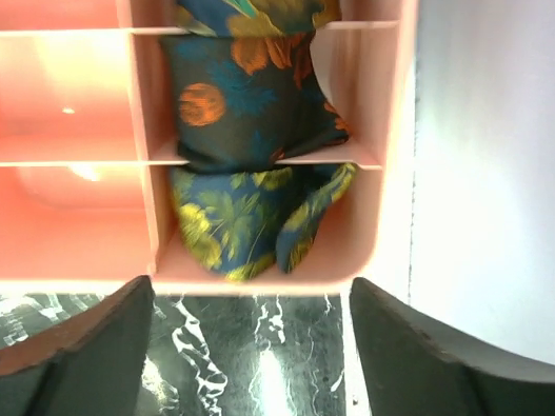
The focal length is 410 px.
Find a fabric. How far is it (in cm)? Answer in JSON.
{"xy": [220, 2], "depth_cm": 16.3}
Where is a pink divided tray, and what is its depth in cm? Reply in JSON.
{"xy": [44, 127], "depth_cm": 26.5}
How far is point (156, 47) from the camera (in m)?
0.199
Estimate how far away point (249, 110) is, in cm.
18.3
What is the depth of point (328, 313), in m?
0.322
